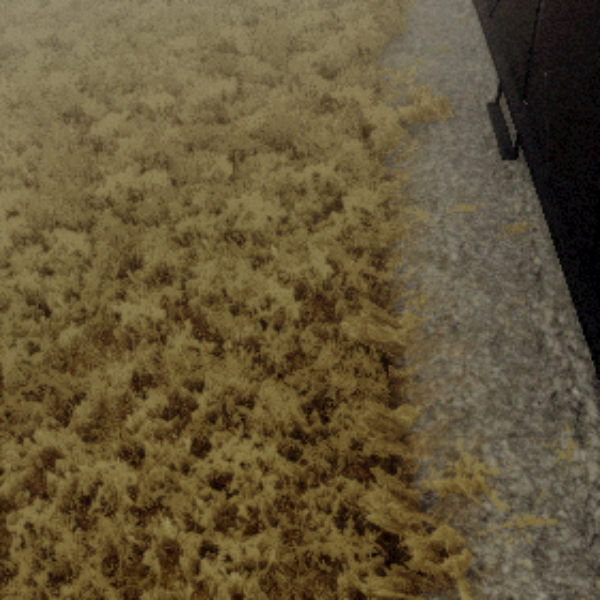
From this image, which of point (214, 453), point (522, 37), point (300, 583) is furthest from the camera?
point (522, 37)

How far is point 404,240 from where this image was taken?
8872 mm

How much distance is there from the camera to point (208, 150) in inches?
406

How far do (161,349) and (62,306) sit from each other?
159 centimetres

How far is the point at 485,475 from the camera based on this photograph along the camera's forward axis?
6747 mm

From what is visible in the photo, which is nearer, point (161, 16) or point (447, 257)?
point (447, 257)

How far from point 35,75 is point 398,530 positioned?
33.1 feet

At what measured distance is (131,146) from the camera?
34.0 ft

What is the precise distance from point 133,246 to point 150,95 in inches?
131

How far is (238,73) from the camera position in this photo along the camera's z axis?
473 inches

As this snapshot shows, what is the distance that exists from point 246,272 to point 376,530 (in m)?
3.02

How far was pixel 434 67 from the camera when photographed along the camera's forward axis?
11149 millimetres

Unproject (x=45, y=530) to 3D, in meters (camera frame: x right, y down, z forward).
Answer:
(-2.41, 2.11, 6.62)

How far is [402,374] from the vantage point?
25.2ft

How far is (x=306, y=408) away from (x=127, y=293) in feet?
8.91

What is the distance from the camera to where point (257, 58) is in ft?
39.2

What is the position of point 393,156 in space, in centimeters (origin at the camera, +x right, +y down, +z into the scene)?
(129, -207, 987)

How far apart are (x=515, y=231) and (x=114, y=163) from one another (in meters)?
5.87

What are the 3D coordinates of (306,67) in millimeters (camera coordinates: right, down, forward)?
(114, -4003, 11408)

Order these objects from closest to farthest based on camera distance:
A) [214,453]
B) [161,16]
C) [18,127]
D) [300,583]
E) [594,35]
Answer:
[594,35] < [300,583] < [214,453] < [18,127] < [161,16]

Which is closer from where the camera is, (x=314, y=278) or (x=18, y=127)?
(x=314, y=278)

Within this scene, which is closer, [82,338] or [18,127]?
[82,338]

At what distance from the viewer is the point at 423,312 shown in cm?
803
